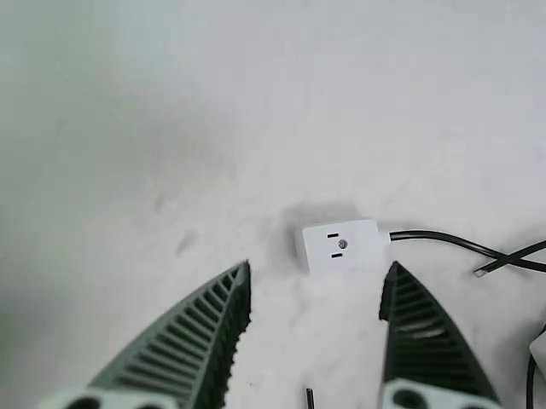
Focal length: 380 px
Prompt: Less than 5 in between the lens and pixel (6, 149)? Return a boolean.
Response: False

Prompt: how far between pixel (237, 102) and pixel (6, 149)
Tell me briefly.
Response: From pixel (237, 102) to pixel (6, 149) it is 5.9 in.

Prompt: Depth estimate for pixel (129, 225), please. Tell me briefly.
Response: The depth of pixel (129, 225) is 9.5 in.

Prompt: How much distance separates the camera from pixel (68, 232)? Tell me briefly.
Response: Pixel (68, 232) is at a depth of 9.3 in.

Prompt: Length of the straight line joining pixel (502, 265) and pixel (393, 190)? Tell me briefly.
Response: Going straight from pixel (502, 265) to pixel (393, 190) covers 3.5 in.

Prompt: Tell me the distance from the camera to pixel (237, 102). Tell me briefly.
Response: From the lens, pixel (237, 102) is about 10.6 in away.

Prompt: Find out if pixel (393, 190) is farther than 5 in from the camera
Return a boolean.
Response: True

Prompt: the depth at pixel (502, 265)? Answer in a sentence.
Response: The estimated depth of pixel (502, 265) from the camera is 10.4 in.

